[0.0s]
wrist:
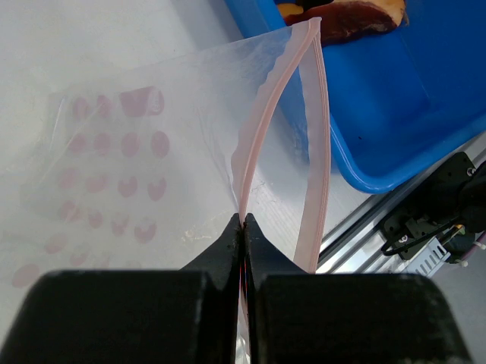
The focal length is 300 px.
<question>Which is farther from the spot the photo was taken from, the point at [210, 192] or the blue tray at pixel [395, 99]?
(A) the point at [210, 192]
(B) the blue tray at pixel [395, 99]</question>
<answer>(B) the blue tray at pixel [395, 99]</answer>
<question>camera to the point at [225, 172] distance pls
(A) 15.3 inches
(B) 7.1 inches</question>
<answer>(A) 15.3 inches</answer>
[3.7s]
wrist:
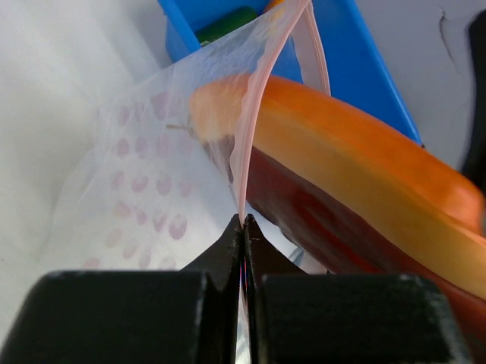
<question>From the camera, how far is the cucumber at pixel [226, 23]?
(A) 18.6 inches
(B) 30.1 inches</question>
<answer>(A) 18.6 inches</answer>
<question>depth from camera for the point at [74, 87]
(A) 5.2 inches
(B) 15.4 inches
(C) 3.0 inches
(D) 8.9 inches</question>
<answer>(B) 15.4 inches</answer>
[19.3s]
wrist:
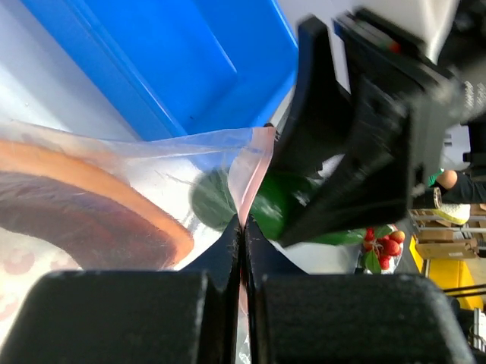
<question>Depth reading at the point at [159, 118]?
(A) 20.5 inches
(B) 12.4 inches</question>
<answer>(B) 12.4 inches</answer>
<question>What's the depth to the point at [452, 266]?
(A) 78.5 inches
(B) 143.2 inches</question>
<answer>(B) 143.2 inches</answer>
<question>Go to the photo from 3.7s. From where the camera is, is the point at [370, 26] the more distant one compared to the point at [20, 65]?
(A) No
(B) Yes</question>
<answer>(B) Yes</answer>
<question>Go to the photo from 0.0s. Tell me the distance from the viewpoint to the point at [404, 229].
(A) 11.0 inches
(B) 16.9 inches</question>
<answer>(B) 16.9 inches</answer>
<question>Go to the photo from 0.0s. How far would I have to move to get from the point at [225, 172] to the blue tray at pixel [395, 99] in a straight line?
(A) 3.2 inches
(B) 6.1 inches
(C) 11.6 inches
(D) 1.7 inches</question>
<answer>(C) 11.6 inches</answer>
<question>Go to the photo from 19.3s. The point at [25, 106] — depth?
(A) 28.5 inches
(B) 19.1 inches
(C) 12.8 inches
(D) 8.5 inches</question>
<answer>(C) 12.8 inches</answer>
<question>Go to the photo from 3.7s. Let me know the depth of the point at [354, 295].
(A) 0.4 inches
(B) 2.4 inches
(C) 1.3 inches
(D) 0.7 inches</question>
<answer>(C) 1.3 inches</answer>
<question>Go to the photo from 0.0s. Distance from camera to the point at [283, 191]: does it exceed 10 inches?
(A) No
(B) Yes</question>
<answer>(B) Yes</answer>
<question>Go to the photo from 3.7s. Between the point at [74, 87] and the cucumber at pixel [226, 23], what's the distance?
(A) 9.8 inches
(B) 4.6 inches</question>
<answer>(A) 9.8 inches</answer>
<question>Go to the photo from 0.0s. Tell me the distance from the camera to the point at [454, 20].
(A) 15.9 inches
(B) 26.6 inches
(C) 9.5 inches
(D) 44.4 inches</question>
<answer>(A) 15.9 inches</answer>
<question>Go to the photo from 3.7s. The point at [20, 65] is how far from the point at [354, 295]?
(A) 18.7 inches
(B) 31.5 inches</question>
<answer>(A) 18.7 inches</answer>
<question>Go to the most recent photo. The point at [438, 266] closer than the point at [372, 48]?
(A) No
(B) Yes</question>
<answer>(A) No</answer>
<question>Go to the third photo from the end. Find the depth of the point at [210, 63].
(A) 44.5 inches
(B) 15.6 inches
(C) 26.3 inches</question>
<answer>(B) 15.6 inches</answer>
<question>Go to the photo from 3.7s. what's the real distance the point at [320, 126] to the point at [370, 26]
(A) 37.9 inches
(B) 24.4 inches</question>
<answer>(B) 24.4 inches</answer>
